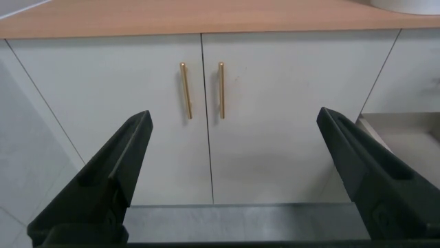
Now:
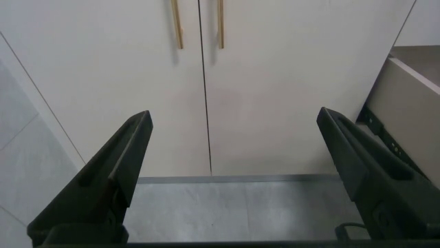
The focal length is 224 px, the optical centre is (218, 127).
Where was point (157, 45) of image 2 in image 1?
[170, 113]
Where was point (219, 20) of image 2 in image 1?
[221, 100]
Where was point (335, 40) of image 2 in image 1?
[315, 109]
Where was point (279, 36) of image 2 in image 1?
[269, 107]
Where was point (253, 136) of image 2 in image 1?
[249, 174]
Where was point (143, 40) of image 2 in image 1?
[159, 109]
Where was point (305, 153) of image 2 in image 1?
[294, 187]
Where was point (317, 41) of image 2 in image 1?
[300, 110]
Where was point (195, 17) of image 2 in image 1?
[201, 95]
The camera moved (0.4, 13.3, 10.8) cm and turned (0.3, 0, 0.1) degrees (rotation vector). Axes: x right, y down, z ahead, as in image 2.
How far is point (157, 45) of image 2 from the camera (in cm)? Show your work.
In image 1: (170, 113)
Lens distortion: small
Corrected for the turn = (170, 113) rotated by (-0.3, 0, -0.1) degrees = (170, 114)
Shift in y = 114 - 45 = 69 px
Pixels from centre = 114 - 127 = -13 px
Depth = (focal length × move down - pixels from centre × move ahead) / shift = (224 × 13.3 - (-13) × 10.8) / 69 = (2979.2 - (-140.4)) / 69 = 3119.6 / 69 = 45.2 cm
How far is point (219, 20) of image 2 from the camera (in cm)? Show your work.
In image 1: (221, 100)
Lens distortion: small
Corrected for the turn = (221, 100) rotated by (-0.3, 0, -0.1) degrees = (221, 101)
Shift in y = 101 - 20 = 81 px
Pixels from centre = 101 - 127 = -26 px
Depth = (focal length × move down - pixels from centre × move ahead) / shift = (224 × 13.3 - (-26) × 10.8) / 81 = (2979.2 - (-280.8)) / 81 = 3260 / 81 = 40.2 cm
